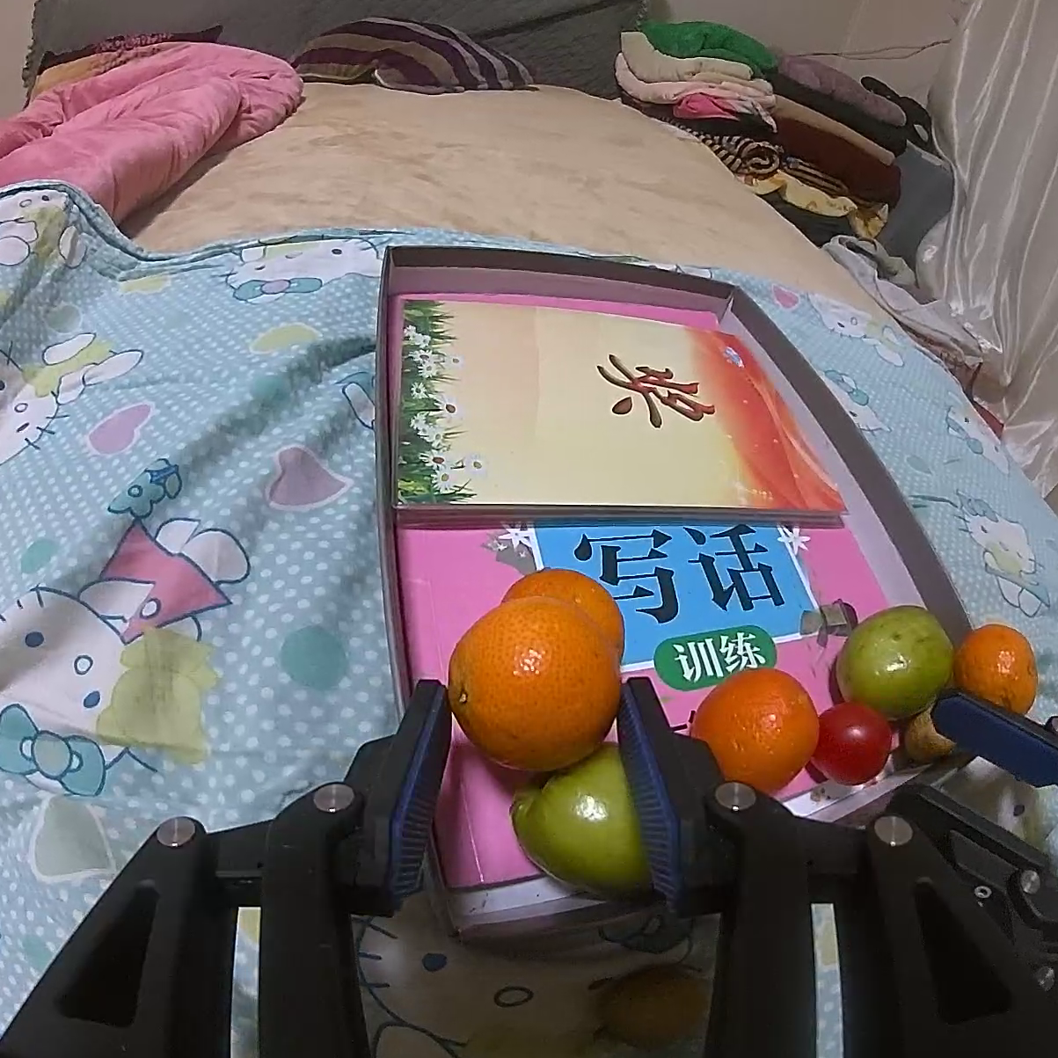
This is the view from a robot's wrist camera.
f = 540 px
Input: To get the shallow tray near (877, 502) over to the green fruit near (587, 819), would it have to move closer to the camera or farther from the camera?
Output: closer
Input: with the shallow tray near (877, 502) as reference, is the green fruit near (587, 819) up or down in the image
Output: down
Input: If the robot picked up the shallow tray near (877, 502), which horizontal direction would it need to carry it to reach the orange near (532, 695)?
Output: left
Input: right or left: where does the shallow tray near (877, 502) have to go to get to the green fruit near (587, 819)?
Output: left
